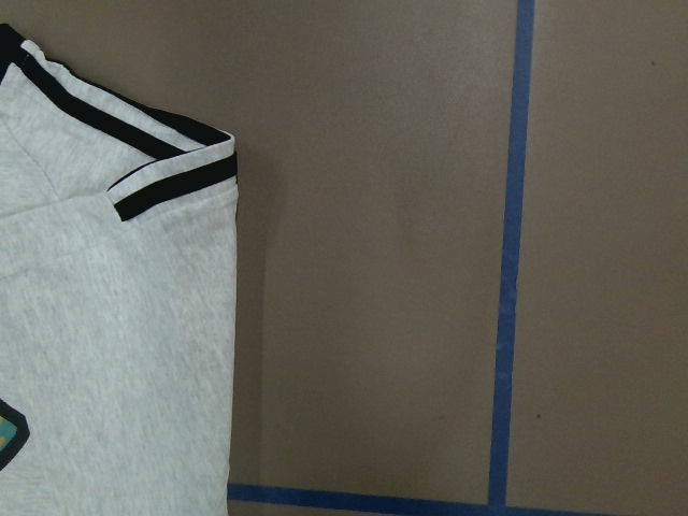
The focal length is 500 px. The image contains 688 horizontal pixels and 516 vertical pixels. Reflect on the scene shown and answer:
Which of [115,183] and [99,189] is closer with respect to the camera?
[115,183]

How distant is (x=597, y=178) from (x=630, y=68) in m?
0.069

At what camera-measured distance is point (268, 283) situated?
295 mm

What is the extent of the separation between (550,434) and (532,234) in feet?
0.377

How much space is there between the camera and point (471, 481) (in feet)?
0.931

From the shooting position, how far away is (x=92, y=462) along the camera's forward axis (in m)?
0.290

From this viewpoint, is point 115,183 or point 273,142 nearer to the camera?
point 115,183

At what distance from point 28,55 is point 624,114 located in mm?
356

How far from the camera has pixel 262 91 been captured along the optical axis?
0.990ft

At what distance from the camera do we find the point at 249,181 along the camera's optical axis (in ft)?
0.981

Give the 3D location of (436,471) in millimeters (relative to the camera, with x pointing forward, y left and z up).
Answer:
(285, -53, -123)

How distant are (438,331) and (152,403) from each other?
17.0 centimetres

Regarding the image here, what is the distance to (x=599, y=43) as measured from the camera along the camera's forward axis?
29.4 centimetres

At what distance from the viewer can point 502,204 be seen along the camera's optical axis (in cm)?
29.1

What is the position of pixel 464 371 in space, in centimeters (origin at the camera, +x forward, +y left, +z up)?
(28.7, -6.9, -6.6)

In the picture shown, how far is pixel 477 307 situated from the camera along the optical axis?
28.9 centimetres

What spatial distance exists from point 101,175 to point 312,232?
13.2 centimetres

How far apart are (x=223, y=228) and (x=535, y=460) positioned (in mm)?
221

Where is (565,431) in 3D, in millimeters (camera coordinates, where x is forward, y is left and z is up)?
(283, -126, -100)

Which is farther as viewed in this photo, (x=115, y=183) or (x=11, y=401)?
(x=11, y=401)

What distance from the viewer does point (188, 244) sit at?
0.900ft
